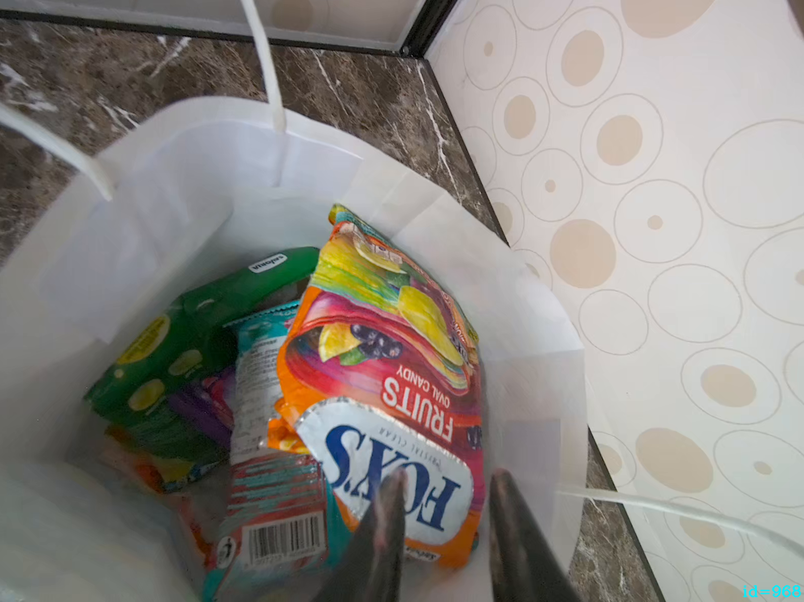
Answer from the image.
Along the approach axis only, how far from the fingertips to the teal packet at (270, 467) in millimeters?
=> 52 millimeters along the approach axis.
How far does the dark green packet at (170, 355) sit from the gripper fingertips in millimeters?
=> approx 170 millimeters
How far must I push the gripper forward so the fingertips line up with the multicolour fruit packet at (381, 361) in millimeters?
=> That'd be 58 millimeters.
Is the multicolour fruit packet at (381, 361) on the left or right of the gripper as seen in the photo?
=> The multicolour fruit packet at (381, 361)? left.
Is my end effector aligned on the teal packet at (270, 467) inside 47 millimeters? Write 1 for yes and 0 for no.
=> 0
